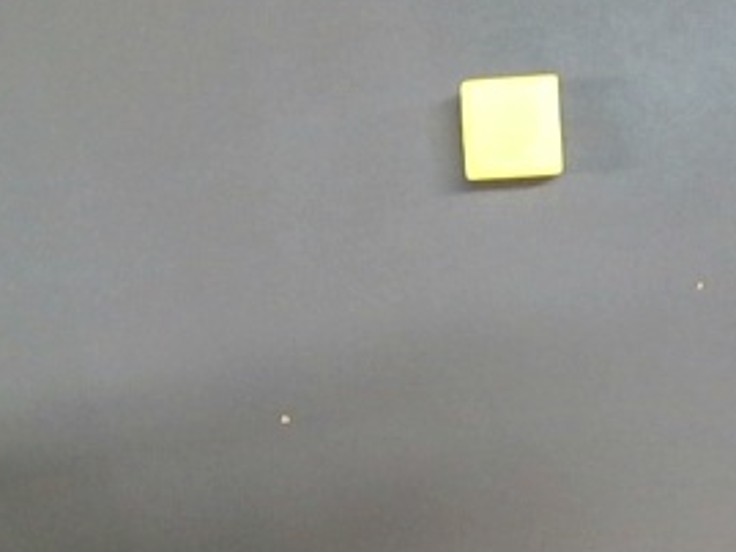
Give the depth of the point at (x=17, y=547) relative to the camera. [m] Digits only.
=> 0.646
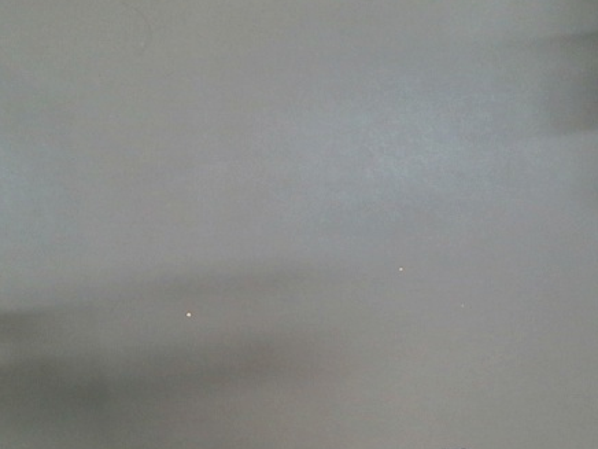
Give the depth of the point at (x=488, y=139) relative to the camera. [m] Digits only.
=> 0.583
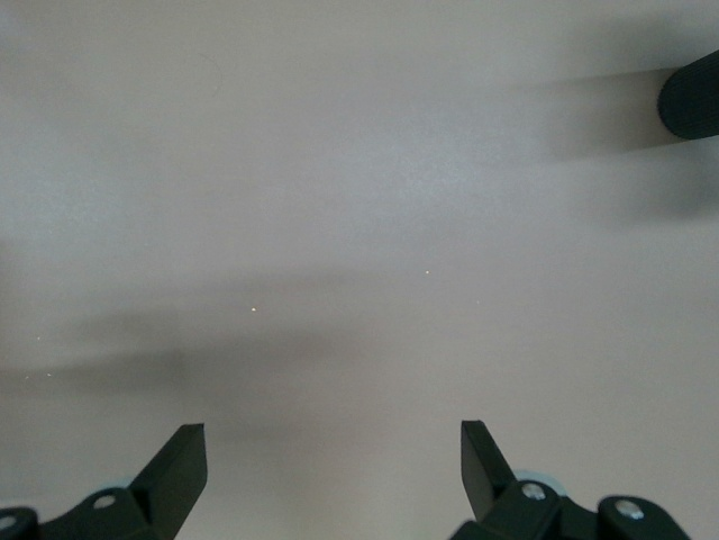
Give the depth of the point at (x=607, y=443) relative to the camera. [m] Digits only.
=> 0.629
